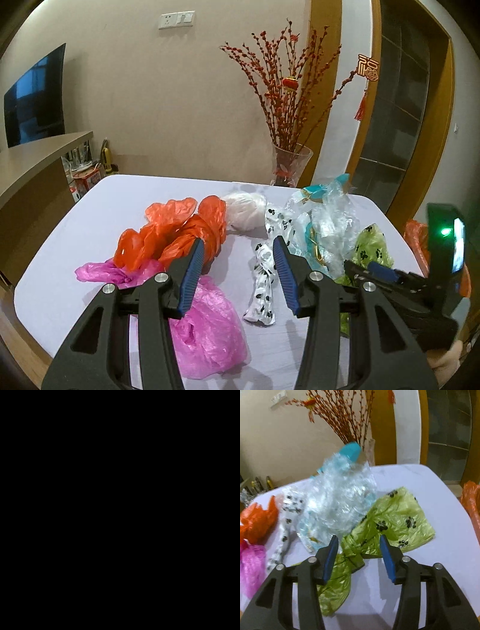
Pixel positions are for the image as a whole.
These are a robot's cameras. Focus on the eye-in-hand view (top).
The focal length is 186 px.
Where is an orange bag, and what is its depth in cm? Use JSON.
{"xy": [179, 234], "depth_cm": 18.5}
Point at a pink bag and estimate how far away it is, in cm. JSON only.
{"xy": [206, 326], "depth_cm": 13.0}
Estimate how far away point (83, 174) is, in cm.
69.4
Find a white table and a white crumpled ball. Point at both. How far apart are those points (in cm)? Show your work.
White table: at (90, 227), depth ≈ 23.1 cm
White crumpled ball: at (244, 211), depth ≈ 25.8 cm
Offset across the image ≈ 25.8 cm
Depth offset = 25.8 - 23.1 = 2.7 cm
Straight-line distance = sqrt(offset across the image^2 + depth offset^2) = sqrt(25.8^2 + 2.7^2) = 25.9 cm
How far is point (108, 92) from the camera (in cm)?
68.1
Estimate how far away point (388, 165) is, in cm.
119.2
